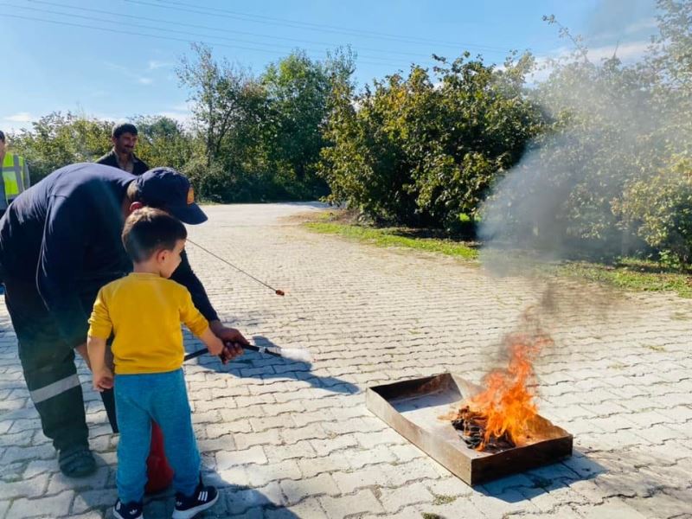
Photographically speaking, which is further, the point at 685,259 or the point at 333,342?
the point at 685,259

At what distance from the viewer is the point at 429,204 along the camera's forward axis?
13148 mm

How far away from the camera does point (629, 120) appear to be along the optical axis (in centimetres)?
879

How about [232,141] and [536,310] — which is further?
[232,141]

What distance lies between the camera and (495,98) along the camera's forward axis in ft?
39.4

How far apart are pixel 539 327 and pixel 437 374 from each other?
1282 millimetres

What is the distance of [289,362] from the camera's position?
4.73 meters

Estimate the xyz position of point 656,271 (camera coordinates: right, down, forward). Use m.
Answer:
(5.36, 0.20, 9.20)

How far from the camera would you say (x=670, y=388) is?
165 inches

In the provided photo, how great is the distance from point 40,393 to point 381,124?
12.9 metres

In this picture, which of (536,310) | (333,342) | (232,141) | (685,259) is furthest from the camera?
(232,141)

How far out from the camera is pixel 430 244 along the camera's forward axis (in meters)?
12.8

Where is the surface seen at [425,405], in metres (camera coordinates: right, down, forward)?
(0.57, 1.05, 3.83)

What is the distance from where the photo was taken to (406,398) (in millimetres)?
3920

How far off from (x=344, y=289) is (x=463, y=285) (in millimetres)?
1875

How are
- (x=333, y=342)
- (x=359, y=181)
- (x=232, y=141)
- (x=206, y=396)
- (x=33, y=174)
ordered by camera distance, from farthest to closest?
(x=232, y=141), (x=33, y=174), (x=359, y=181), (x=333, y=342), (x=206, y=396)

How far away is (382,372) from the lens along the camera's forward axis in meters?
4.57

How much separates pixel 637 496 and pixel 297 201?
3047 centimetres

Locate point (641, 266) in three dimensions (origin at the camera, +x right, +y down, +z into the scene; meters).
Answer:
(5.32, 0.13, 9.61)

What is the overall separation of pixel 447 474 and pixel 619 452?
3.59 feet

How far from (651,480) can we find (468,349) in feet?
7.99

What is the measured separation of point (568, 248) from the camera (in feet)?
35.3

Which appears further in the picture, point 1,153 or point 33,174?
point 33,174
